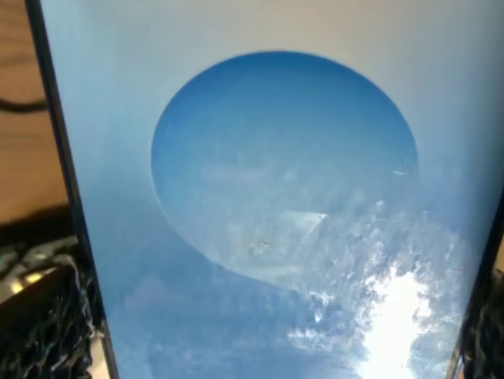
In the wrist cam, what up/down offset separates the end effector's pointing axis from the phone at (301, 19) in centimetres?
5.7 cm up
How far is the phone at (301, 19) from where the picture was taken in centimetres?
Approx. 6.6 cm
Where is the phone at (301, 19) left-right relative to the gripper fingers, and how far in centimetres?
0.3 cm right
